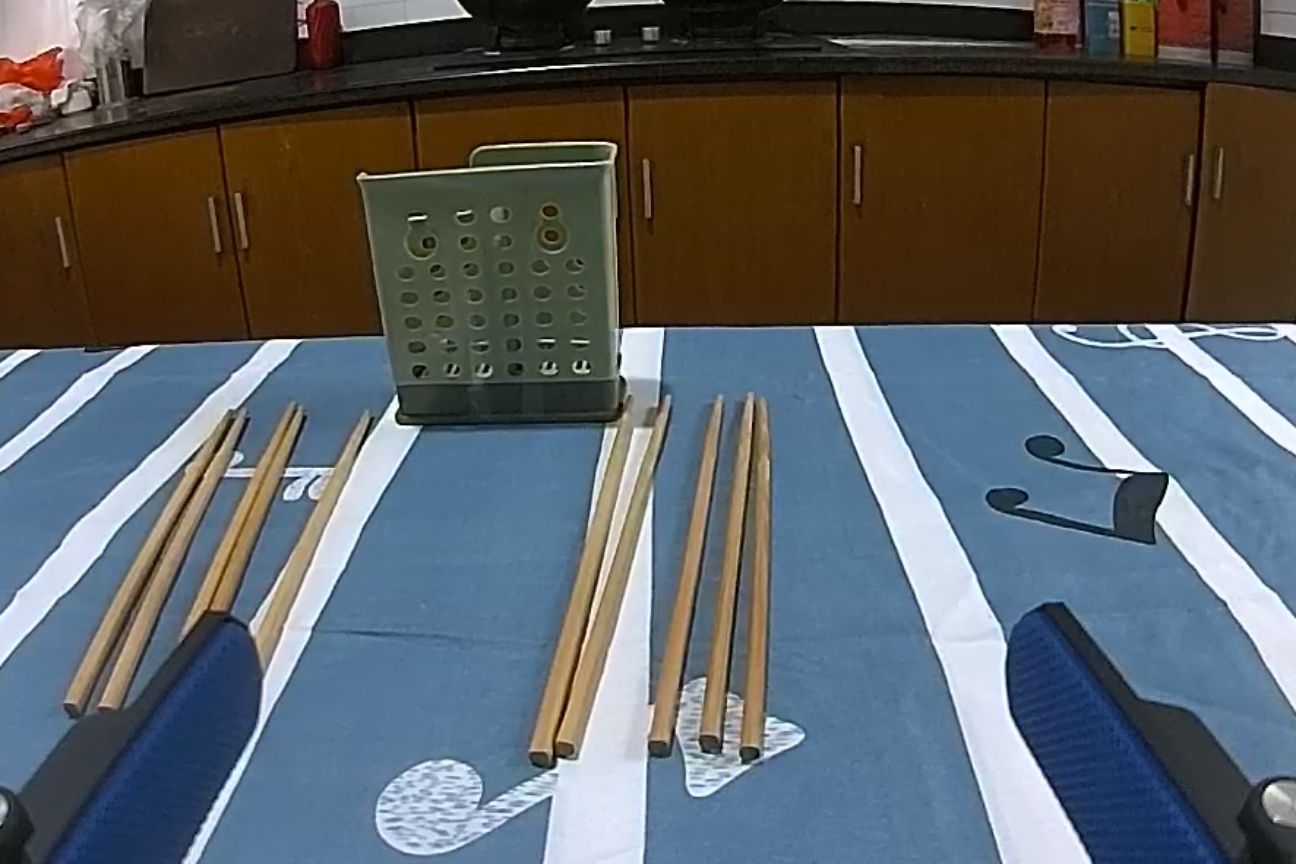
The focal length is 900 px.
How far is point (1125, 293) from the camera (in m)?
1.70
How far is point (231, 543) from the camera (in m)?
0.38
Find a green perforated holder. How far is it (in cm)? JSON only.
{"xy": [499, 252], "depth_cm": 46.6}
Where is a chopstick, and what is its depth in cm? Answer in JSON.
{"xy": [638, 502], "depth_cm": 41.2}
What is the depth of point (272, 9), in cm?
193.7
